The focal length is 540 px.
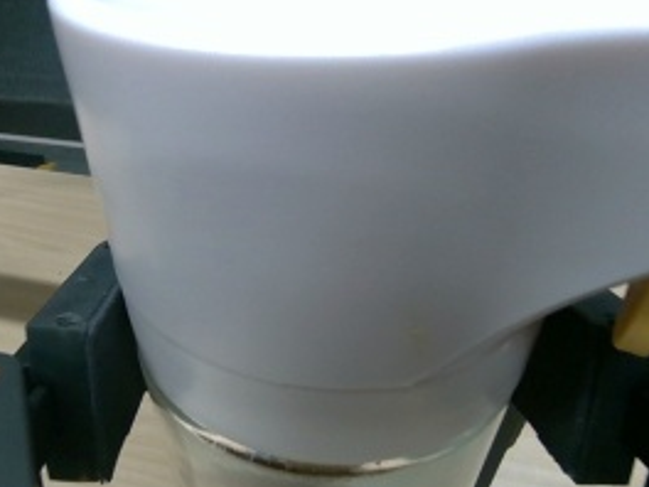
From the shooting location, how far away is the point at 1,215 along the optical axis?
0.462 m

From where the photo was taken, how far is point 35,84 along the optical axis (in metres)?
0.163

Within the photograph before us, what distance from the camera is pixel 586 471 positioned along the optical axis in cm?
7.9

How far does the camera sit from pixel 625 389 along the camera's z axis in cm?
7.5

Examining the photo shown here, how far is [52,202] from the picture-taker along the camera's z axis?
0.480 m

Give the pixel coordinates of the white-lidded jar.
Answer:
[338,217]

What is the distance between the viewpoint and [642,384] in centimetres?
7.5

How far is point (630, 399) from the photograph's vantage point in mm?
76
